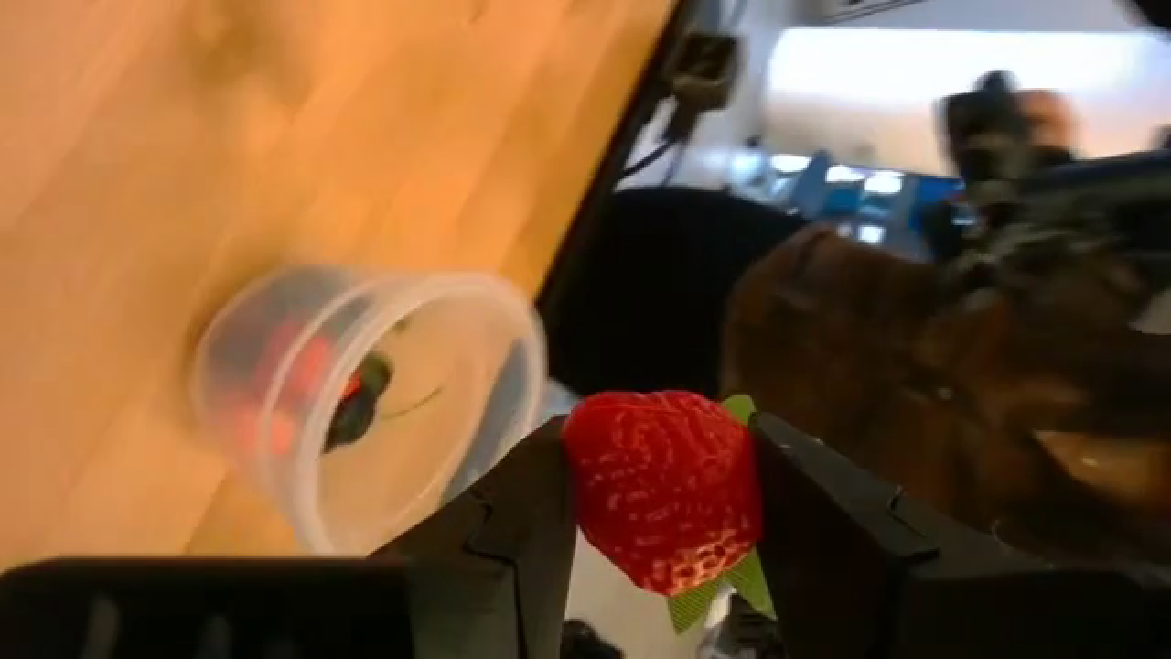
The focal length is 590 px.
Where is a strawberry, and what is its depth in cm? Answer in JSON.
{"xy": [661, 486], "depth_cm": 8.6}
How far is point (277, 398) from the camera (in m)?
0.17
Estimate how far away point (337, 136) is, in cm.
22.7
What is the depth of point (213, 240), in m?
0.20
